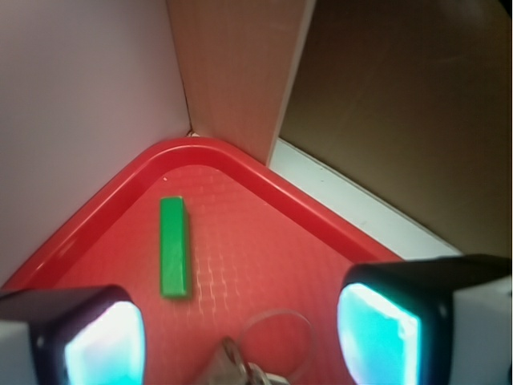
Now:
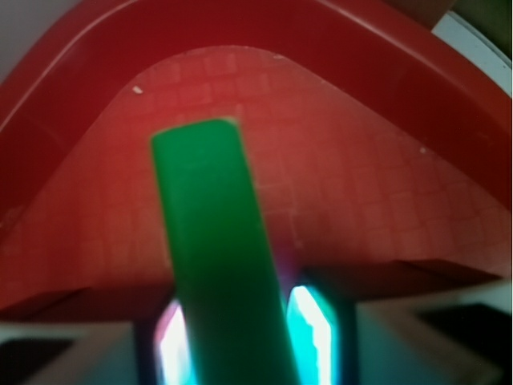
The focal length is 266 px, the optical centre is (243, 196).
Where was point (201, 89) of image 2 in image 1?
[189, 180]
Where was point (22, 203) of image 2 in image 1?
[116, 217]
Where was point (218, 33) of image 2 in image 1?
[196, 161]
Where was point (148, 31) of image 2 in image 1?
[171, 159]
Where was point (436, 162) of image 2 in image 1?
[272, 208]
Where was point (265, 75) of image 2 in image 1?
[212, 176]
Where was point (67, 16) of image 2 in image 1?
[143, 152]
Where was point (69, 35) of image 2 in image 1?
[145, 160]
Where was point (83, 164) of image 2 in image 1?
[142, 204]
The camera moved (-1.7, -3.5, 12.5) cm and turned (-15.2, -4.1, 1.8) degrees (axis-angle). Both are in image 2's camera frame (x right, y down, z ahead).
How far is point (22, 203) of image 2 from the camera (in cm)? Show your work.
Same point in image 1: (116, 217)
Lens distortion: too large to triangulate
Depth ≈ 7.0 cm
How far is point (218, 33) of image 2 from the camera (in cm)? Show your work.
Same point in image 1: (196, 161)
Lens distortion: too large to triangulate
Depth ≈ 7.3 cm
